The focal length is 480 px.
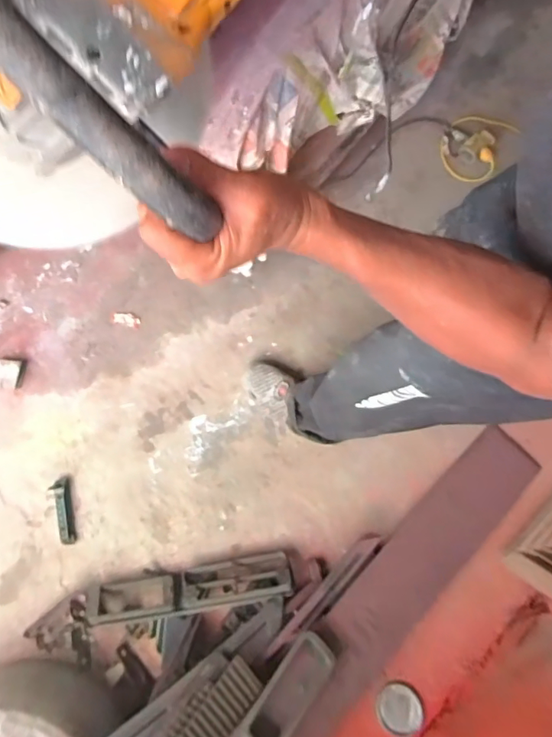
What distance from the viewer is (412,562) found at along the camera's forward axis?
1.227 meters

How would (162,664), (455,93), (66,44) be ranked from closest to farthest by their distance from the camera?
(66,44), (162,664), (455,93)

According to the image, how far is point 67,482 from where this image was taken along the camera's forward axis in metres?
1.164

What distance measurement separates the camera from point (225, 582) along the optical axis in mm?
1141

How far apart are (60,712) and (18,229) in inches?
39.09

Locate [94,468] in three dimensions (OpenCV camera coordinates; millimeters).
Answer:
(-441, 225, 1165)

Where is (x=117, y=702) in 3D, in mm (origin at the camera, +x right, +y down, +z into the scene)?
(-322, 627, 1048)

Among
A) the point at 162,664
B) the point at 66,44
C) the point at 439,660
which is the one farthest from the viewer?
the point at 439,660

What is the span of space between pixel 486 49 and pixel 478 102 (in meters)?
0.168

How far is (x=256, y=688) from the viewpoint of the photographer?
1.041m

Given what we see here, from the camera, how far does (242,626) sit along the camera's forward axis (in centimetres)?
109.5

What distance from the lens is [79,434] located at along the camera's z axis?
3.849 feet

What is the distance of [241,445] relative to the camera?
48.12 inches

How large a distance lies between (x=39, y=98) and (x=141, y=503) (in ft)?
3.690

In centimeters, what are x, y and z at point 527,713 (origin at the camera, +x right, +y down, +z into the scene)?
(42.6, 58.4, 106.5)

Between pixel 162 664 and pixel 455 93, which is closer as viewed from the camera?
pixel 162 664

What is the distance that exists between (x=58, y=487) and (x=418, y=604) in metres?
0.834

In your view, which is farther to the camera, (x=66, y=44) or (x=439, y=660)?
(x=439, y=660)

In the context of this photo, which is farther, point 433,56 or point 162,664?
point 162,664

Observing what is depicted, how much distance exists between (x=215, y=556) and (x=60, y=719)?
39.0cm

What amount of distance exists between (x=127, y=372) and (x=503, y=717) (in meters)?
0.990

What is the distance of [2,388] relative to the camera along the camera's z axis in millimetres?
1142

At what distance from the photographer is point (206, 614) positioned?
1.144 metres
